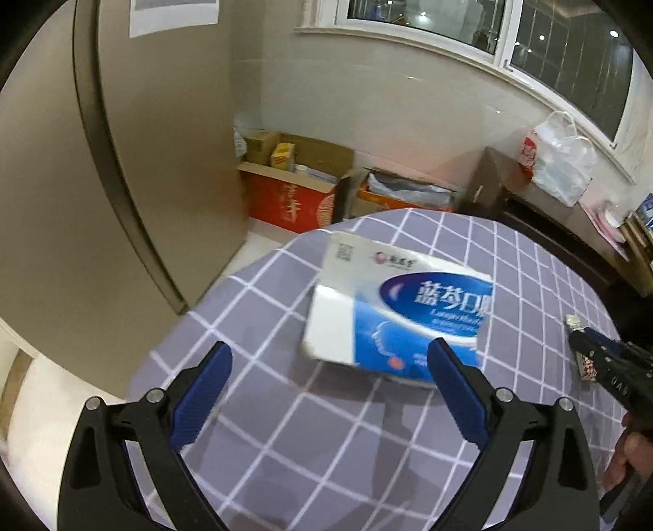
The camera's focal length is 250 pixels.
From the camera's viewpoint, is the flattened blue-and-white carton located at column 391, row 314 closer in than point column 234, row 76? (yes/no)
yes

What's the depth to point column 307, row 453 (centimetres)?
about 10.4 centimetres

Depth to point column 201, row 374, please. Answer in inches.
about 3.1 inches

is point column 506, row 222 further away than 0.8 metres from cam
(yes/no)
no

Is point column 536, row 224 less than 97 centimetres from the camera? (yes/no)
yes

